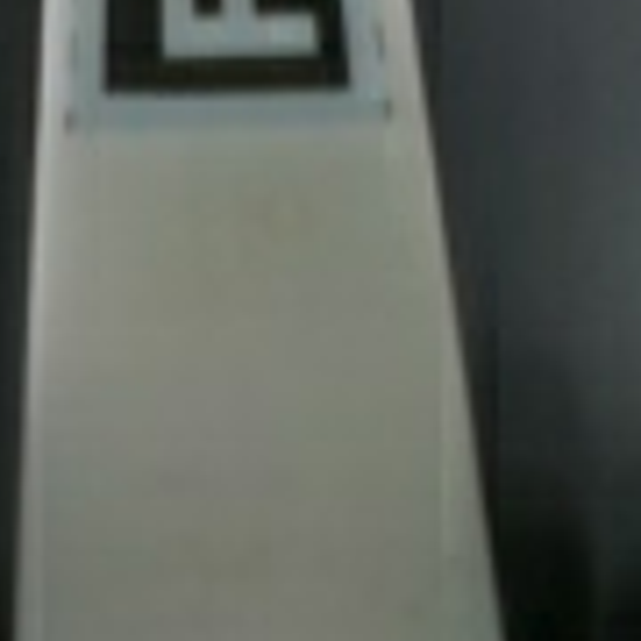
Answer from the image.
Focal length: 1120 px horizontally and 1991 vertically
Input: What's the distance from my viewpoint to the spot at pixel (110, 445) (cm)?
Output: ~7.7 cm
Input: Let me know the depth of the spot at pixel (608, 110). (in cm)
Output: ~32.4 cm
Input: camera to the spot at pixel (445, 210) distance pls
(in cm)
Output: ~33.5 cm
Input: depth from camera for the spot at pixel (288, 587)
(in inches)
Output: ~3.0 in
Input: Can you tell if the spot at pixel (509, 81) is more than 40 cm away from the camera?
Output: no
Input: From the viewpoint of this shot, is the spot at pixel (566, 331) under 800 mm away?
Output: yes
